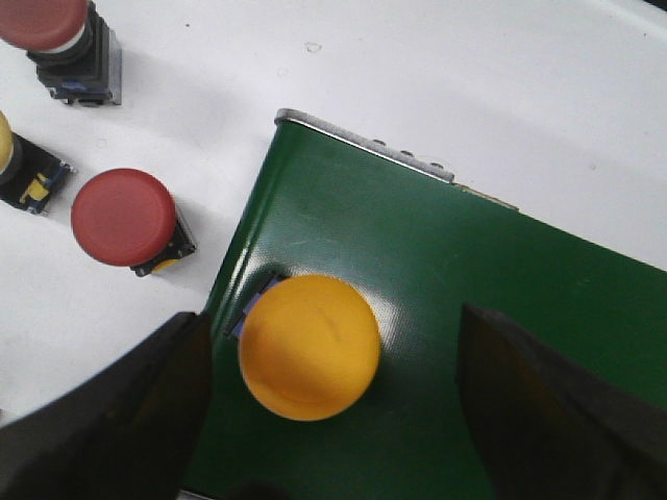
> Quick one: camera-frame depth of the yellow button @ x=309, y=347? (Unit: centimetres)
13.0 cm
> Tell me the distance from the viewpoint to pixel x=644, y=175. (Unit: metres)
0.316 m
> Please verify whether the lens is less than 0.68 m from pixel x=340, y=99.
yes
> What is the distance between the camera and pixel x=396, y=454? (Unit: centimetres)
20.8 cm
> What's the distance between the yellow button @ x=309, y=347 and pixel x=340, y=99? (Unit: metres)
0.195 m
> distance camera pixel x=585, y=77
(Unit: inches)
12.5 in
